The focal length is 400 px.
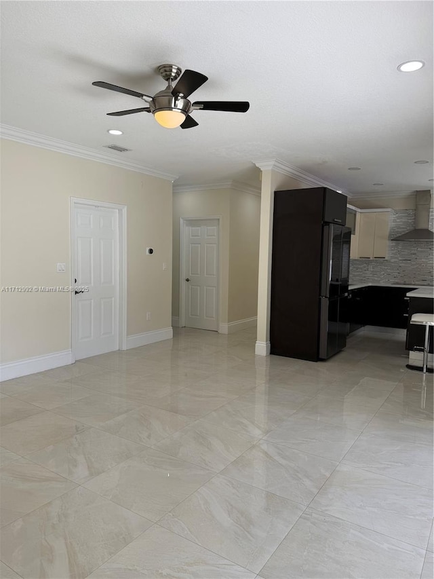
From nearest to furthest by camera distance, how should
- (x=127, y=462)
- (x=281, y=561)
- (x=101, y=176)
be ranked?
(x=281, y=561), (x=127, y=462), (x=101, y=176)

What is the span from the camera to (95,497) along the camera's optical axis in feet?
7.78

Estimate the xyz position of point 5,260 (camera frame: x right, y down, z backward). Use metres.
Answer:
(-2.29, -0.32, -4.34)

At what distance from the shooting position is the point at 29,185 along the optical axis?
451 cm

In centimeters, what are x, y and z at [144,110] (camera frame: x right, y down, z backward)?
(-53, -130, -292)

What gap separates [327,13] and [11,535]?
315cm

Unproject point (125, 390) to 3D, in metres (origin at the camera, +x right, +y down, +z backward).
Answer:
(-0.96, 1.06, -4.21)

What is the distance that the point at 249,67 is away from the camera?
8.90ft

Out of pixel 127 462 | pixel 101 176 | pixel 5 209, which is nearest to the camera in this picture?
pixel 127 462

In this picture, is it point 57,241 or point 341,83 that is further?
point 57,241

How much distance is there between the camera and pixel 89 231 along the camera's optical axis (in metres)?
5.39

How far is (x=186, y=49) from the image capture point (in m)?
2.49

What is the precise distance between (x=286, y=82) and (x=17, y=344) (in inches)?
151

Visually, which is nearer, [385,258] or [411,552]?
[411,552]

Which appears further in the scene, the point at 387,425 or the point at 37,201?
the point at 37,201

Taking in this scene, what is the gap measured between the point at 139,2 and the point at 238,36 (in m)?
0.59

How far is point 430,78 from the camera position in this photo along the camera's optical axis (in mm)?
2781

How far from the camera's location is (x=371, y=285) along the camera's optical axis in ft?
25.5

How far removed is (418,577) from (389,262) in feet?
23.0

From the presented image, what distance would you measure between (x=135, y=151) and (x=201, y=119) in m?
1.60

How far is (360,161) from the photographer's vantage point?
5.30 meters

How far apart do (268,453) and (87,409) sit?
174 cm

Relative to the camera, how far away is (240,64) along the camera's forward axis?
268 centimetres
